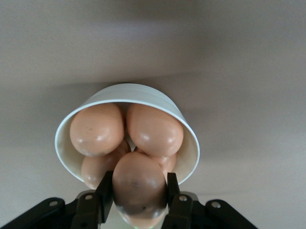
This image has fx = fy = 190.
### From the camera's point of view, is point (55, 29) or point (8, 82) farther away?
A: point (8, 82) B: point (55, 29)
A

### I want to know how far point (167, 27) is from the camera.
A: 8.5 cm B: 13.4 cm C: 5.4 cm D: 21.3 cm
B

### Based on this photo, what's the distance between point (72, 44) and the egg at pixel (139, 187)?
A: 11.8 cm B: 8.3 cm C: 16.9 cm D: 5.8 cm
A

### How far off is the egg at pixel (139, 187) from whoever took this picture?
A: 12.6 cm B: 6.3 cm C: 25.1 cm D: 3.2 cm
A

